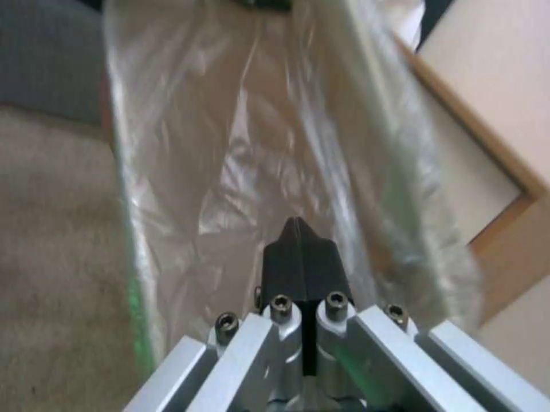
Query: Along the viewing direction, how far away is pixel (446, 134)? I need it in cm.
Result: approx. 35.8 cm
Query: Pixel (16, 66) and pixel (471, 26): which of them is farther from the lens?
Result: pixel (471, 26)
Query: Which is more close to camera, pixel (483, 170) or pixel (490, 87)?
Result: pixel (483, 170)
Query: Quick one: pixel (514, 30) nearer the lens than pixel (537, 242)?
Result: nope
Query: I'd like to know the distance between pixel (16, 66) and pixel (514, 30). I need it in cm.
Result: approx. 97.9 cm
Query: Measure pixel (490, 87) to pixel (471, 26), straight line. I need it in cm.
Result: approx. 13.5 cm
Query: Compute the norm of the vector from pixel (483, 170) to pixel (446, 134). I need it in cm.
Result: approx. 5.7 cm
